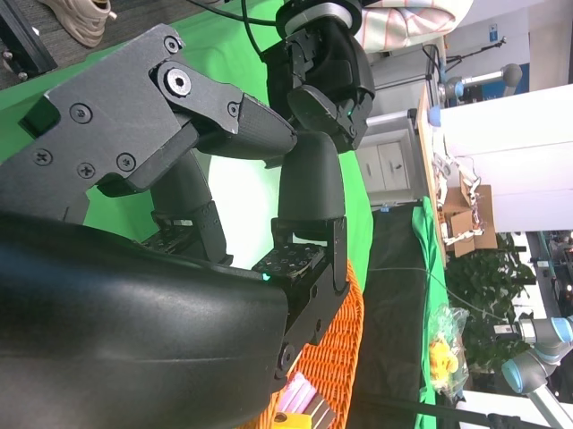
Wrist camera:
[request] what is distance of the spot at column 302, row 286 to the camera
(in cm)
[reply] 13.0 centimetres.
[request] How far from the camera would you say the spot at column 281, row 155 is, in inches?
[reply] 5.7 inches.
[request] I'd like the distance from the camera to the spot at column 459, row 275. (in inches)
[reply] 158.7 inches.
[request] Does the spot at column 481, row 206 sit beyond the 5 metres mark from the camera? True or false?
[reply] False.
